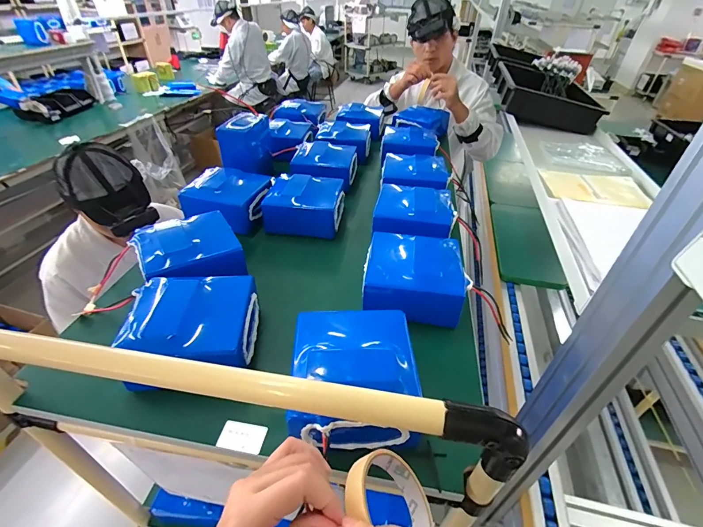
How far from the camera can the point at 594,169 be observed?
852mm

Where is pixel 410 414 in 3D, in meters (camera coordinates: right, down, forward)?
(0.050, 0.127, 0.290)

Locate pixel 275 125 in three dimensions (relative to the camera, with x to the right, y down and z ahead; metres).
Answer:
(-0.222, -0.404, 1.014)

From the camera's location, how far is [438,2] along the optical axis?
1.25 m

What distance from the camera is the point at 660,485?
1.06 meters

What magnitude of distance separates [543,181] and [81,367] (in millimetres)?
859

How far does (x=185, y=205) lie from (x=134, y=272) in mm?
165

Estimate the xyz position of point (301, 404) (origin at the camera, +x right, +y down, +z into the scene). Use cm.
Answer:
(-4.4, 12.5, 30.7)

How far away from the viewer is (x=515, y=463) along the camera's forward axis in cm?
29.6

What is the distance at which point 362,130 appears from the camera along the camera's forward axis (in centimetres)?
101.8

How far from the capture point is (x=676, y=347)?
1000mm

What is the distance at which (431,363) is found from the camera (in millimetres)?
551

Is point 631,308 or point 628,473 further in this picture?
point 628,473

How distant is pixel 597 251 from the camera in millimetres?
537

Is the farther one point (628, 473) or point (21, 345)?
point (628, 473)

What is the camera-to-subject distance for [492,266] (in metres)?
1.16

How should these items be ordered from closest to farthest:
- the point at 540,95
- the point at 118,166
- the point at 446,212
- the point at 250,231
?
the point at 446,212 < the point at 250,231 < the point at 118,166 < the point at 540,95

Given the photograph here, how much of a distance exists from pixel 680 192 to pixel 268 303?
0.53 meters

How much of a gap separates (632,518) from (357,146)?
1090 mm

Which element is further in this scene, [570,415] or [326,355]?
[570,415]

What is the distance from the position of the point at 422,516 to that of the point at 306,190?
1.891ft

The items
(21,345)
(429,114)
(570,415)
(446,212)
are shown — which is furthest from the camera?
(429,114)

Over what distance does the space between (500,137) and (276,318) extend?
1.19 meters
